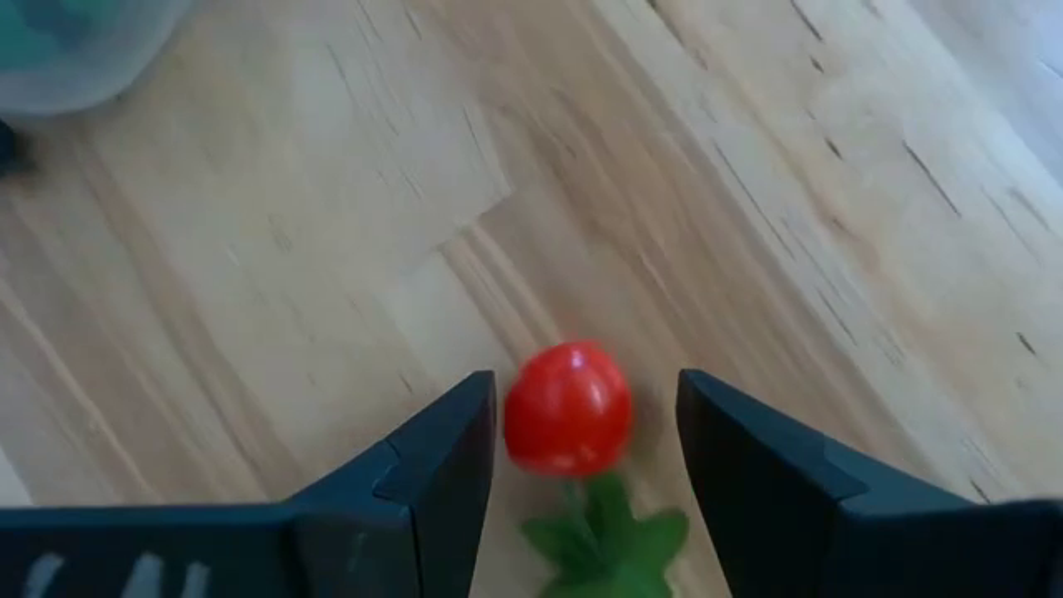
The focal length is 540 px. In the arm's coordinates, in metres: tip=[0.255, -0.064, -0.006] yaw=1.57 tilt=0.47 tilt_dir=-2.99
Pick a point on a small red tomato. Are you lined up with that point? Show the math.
Small red tomato: pixel (567, 432)
Spot straight below the gripper: (592, 393)
Offset right in the picture: about -0.005 m
Offset up in the picture: about -0.007 m
Picture right, in the arm's axes = (cos(yaw), sin(yaw)) = (cos(1.57), sin(1.57)) = (0.001, 1.000)
Picture up, in the arm's axes = (-sin(yaw), cos(yaw)) = (-1.000, 0.001)
Move = offset right * picture right + offset up * picture up = -0.005 * (0.001, 1.000) + (-0.007) * (-1.000, 0.001) = (0.007, -0.005) m
Goal = tip + move = (0.255, -0.064) + (0.007, -0.005) = (0.262, -0.069) m
Distance to move = sqrt(0.007^2 + (-0.005)^2) = 0.009 m
Lined up (within 0.02 m)? 0.009 < 0.02, so yes
